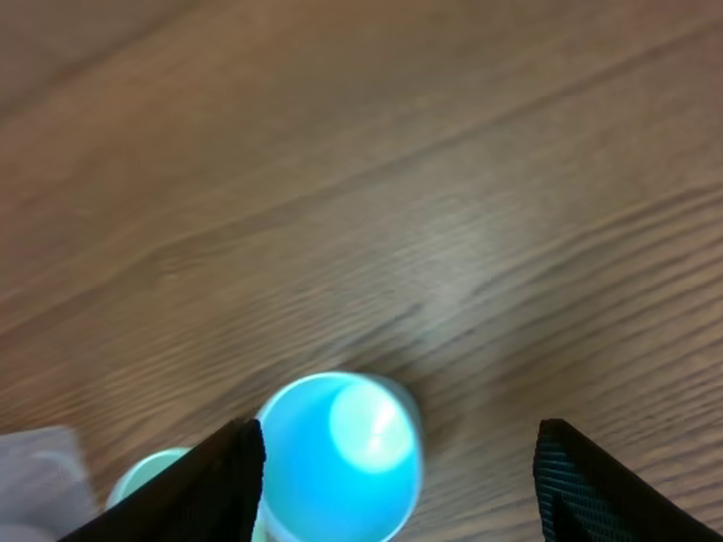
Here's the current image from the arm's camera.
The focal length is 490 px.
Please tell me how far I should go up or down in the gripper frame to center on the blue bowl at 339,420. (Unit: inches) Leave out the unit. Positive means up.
-4.3

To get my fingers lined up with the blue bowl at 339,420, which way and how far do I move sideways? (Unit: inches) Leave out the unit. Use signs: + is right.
-1.1

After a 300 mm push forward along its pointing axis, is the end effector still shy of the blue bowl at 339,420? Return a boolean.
False

